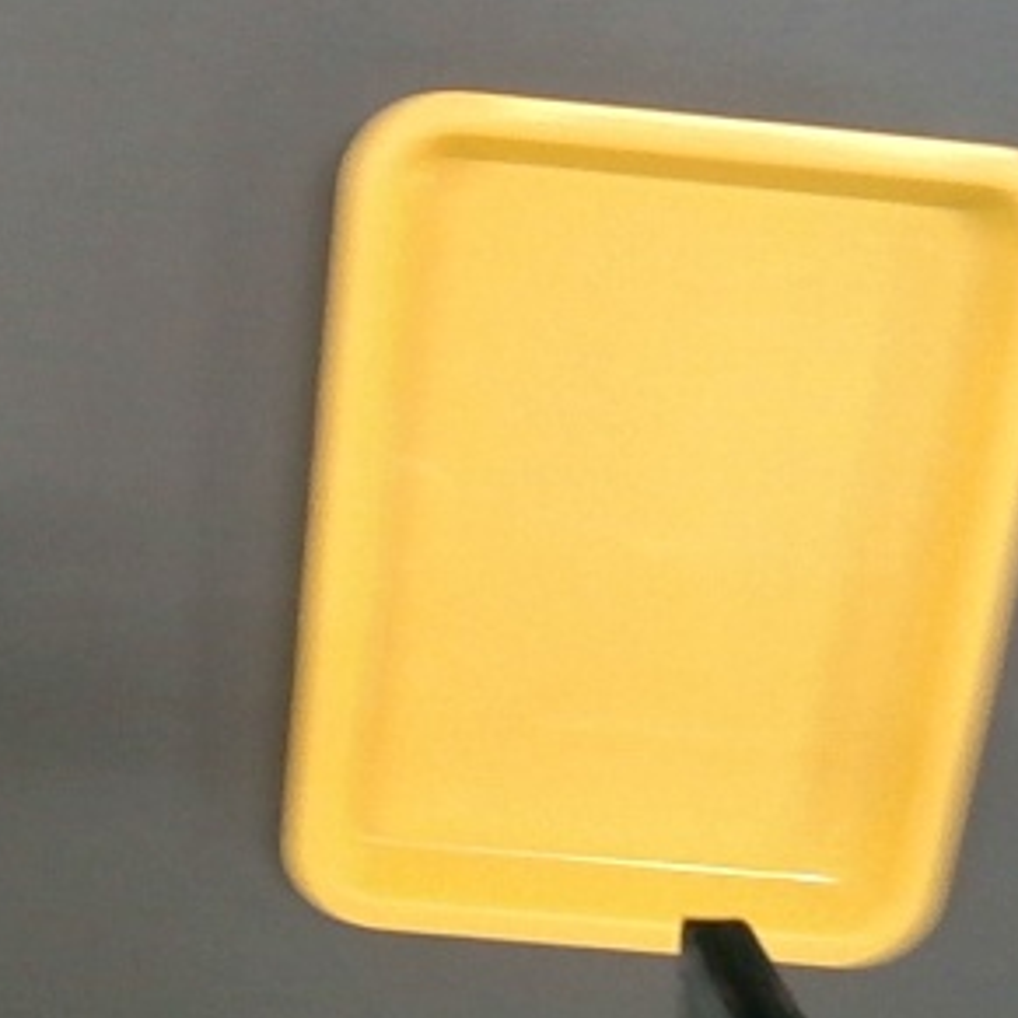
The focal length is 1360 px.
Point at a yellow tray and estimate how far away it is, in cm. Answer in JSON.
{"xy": [687, 519], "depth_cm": 53.8}
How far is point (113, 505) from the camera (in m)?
0.544
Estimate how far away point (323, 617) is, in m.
0.528
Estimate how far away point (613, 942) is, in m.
0.565
